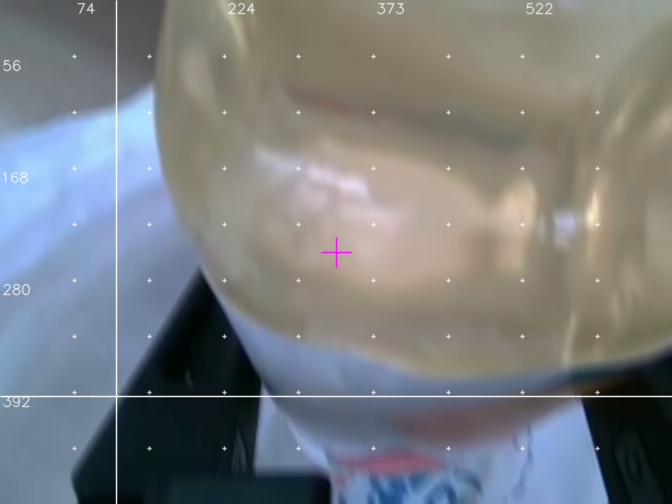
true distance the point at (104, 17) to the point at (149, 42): 3.3 centimeters
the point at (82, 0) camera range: 31.9 centimeters
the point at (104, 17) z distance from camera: 31.5 centimeters
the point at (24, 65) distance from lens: 29.6 centimeters
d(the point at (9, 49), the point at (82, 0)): 5.1 centimeters
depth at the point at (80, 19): 31.3 centimeters
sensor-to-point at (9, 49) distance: 30.0 centimeters
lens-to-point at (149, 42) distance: 31.0 centimeters
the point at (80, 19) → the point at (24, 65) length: 4.3 centimeters
